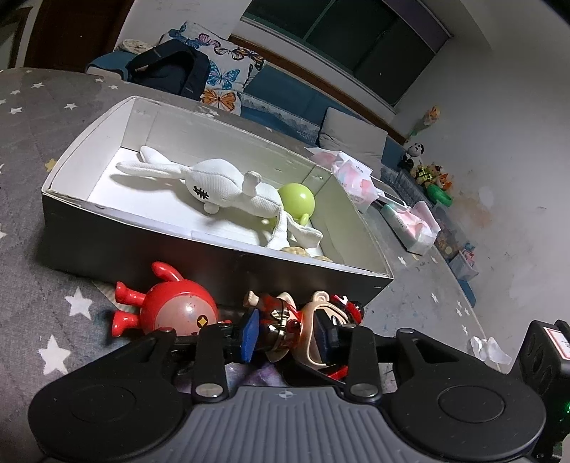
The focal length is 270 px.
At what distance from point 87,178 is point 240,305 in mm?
170

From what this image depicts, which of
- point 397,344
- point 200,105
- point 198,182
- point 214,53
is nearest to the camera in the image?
point 397,344

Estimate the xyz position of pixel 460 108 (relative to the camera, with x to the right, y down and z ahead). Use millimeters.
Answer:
(1724, -1416, 1932)

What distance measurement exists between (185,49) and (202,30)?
0.574 meters

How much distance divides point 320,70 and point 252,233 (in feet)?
8.130

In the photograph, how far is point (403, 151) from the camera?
2.294 metres

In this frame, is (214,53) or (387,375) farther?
(214,53)

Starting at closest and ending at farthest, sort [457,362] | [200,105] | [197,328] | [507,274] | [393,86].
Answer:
[457,362], [197,328], [200,105], [507,274], [393,86]

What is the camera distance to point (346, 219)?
312 millimetres

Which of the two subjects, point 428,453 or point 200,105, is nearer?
point 428,453

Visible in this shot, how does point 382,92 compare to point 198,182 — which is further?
point 382,92

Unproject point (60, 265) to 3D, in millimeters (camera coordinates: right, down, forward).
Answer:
(-160, 11, 136)

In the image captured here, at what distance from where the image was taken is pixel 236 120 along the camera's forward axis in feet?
1.661

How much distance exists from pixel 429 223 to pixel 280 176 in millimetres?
372

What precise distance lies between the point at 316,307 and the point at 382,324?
0.154 meters

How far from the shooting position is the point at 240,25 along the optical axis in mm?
1584

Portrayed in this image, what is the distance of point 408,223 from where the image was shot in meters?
0.520

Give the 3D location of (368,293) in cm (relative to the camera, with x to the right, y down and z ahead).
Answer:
(7.6, 4.0, 23.7)

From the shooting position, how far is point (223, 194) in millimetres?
244

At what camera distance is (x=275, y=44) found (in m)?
1.792

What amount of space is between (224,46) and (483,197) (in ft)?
7.408

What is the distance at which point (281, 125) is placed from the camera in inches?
67.16

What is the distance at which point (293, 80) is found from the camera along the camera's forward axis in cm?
161.9
